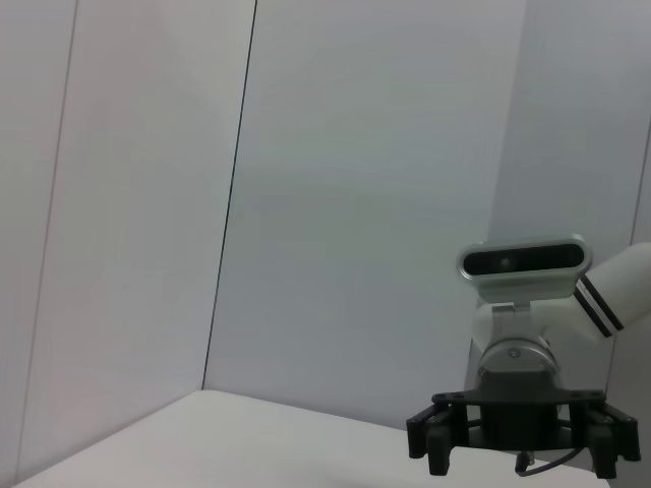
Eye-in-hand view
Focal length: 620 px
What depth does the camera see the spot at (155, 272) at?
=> 79.8cm
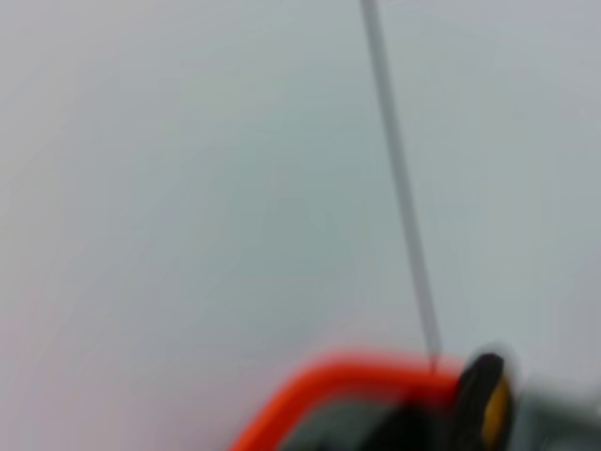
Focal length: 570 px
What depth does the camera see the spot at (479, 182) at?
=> 41.9cm
